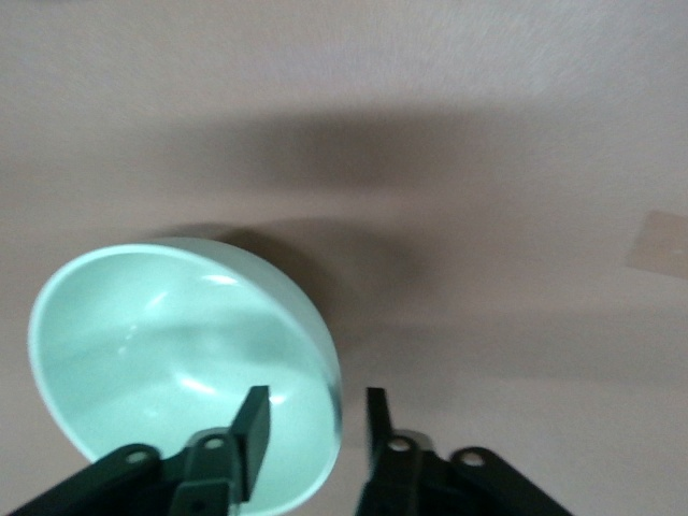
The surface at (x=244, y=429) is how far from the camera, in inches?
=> About 5.0 inches from the camera.
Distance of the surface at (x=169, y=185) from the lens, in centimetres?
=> Its depth is about 19.5 centimetres.
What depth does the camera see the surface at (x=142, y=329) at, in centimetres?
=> The camera is 21.1 centimetres from the surface at (x=142, y=329).
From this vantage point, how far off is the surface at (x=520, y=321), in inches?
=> 7.3 inches, roughly.
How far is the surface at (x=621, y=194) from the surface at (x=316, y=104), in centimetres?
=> My estimate is 12.4 centimetres.
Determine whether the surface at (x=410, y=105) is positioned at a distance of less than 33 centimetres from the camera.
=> Yes
